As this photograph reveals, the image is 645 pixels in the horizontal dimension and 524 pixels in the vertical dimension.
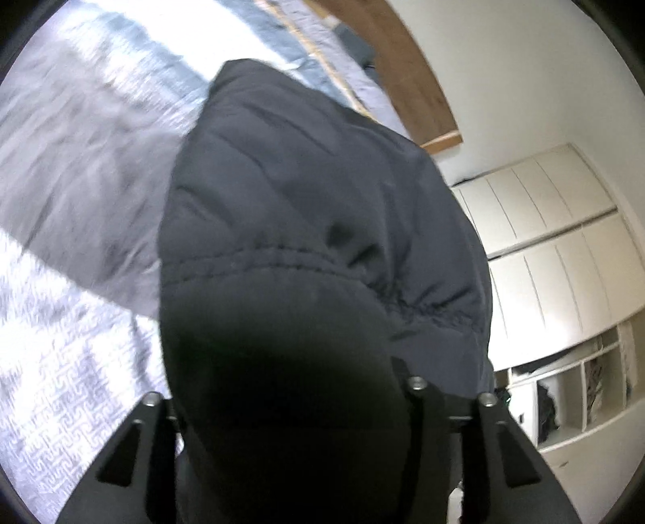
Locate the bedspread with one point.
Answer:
(73, 387)

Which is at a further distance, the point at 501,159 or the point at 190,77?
the point at 501,159

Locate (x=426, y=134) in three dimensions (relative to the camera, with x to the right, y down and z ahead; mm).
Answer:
(799, -1029, 1527)

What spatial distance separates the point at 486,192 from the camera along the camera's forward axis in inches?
69.70

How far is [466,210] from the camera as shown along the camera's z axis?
1850 mm

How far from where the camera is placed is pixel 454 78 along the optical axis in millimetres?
1116

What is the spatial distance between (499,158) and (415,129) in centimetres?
91.2

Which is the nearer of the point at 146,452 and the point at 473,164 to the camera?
the point at 146,452

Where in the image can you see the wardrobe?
(556,242)

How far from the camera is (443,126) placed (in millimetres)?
1445

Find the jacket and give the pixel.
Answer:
(315,210)

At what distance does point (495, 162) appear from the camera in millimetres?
1668

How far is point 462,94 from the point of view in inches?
47.45

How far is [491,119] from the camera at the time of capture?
51.81 inches

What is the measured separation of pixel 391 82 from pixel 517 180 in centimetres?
141.4

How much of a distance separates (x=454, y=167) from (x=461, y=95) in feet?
2.35

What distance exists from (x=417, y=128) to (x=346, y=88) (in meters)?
0.98

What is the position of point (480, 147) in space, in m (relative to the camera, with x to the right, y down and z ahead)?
(1.355, -1.050, 1.577)

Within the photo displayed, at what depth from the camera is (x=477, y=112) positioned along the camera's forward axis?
1.30 m

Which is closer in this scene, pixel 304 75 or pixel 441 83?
pixel 304 75
